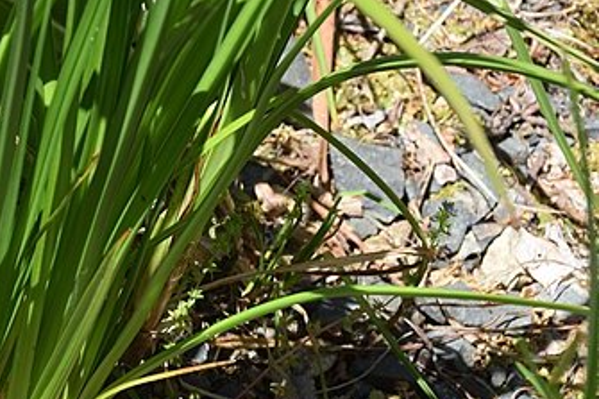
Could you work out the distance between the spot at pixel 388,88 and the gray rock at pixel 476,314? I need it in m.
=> 0.19
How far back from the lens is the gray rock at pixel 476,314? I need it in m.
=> 1.28
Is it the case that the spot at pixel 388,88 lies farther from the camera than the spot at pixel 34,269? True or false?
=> true
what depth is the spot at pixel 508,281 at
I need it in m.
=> 1.30
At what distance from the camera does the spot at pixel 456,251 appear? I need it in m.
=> 1.32
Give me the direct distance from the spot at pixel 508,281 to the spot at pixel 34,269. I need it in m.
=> 0.42
